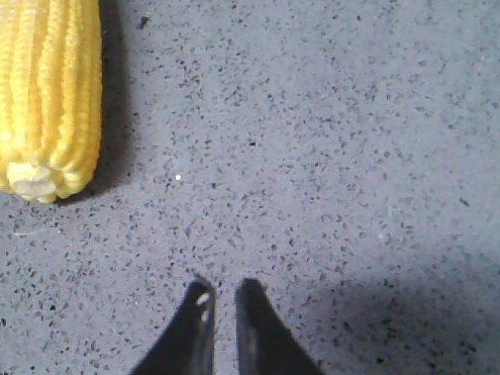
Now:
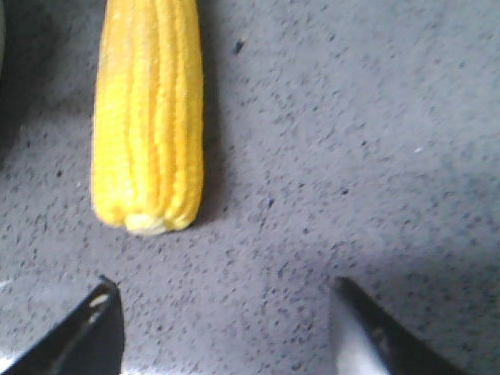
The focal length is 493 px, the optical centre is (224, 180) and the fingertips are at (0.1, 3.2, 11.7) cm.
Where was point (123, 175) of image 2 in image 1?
[0, 117]
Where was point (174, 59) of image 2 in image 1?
[65, 12]
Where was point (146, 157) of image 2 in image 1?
[27, 96]
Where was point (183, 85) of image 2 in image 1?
[74, 35]
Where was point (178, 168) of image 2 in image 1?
[65, 111]
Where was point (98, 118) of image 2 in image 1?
out of view
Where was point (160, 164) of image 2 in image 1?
[43, 104]
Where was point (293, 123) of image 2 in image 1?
[199, 85]
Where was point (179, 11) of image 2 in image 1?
out of view
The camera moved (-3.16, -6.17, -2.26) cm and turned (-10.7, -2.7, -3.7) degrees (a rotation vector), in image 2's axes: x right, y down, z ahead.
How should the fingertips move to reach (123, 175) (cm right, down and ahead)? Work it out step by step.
Same point in image 1: (0, 117)
Lens distortion: small
Corrected for the turn = (0, 117) rotated by (10.7, 2.7, 3.7) degrees = (26, 8)
Disparity in y = 8 - 175 = -167 px
Pixels from centre = 8 - 180 = -172 px
Depth = (focal length * move down - pixels from centre * move ahead) / disparity = (493 * (-6.17) - (-172) * (-2.26)) / (-167) = (-3041.81 - 388.72) / (-167) = -3430.53 / (-167) = 20.5 cm
Right of the camera = (x - centre x) * depth / focal length = (123 - 224) * 20.5 / 493 = -4.2 cm
Down from the camera = (y - centre y) * depth / focal length = (175 - 180) * 20.5 / 493 = -0.2 cm
From the fingertips = (right, down, depth) - fingertips = (-4.2, -0.2, 20.5) - (0.1, 3.2, 11.7) = (-4.3, -3.4, 8.8) cm
If I closed now, would that point be between the fingertips? no
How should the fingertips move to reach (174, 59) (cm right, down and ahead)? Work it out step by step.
Same point in image 1: (65, 12)
Lens distortion: small
Corrected for the turn = (65, 12) rotated by (10.7, 2.7, 3.7) degrees = (92, -106)
Disparity in y = -106 - 59 = -165 px
Pixels from centre = -106 - 180 = -286 px
Depth = (focal length * move down - pixels from centre * move ahead) / disparity = (493 * (-6.17) - (-286) * (-2.26)) / (-165) = (-3041.81 - 646.36) / (-165) = -3688.17 / (-165) = 22.4 cm
Right of the camera = (x - centre x) * depth / focal length = (174 - 224) * 22.4 / 493 = -2.3 cm
Down from the camera = (y - centre y) * depth / focal length = (59 - 180) * 22.4 / 493 = -5.5 cm
From the fingertips = (right, down, depth) - fingertips = (-2.3, -5.5, 22.4) - (0.1, 3.2, 11.7) = (-2.4, -8.7, 10.7) cm
If I closed now, would that point be between the fingertips? no
